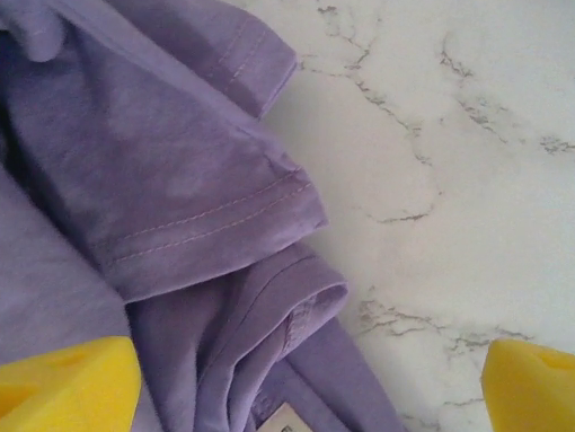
Measured from the camera, the closer of the sleeve hem near 218,221 and the surface at 96,24 is the surface at 96,24.
Relative to the camera, the surface at 488,162 sits at a depth of 0.166 m.
Comparing how far the surface at 513,213 and the surface at 18,114 are from the camera, the nearer is the surface at 18,114.
Measured from the camera, the surface at 438,81 is 0.169 m away.
The surface at 509,311 appears at a camera distance of 0.160 m.
As the crow flies, the surface at 438,81 to the surface at 509,311 is 0.092 m.
